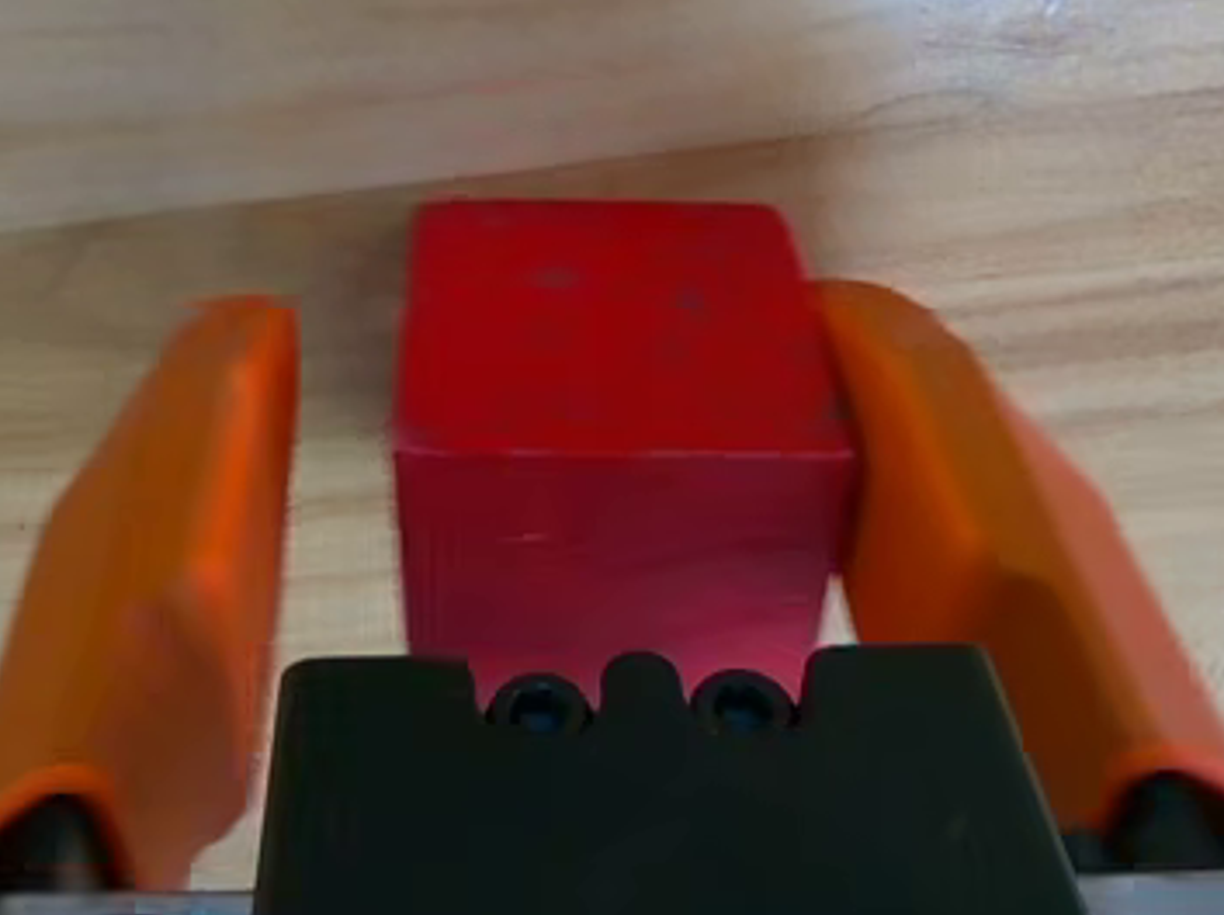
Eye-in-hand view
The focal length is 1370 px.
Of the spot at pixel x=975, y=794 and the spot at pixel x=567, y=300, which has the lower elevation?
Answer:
the spot at pixel x=567, y=300
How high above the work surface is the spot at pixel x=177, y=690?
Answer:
around 6.4 cm
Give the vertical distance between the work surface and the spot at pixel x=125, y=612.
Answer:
around 6.1 cm
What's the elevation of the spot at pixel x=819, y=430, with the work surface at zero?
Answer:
around 3.7 cm
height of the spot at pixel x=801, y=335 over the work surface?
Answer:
around 2.5 cm
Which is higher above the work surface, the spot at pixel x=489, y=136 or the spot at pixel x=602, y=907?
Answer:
the spot at pixel x=602, y=907
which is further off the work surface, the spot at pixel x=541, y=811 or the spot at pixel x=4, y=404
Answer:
the spot at pixel x=541, y=811
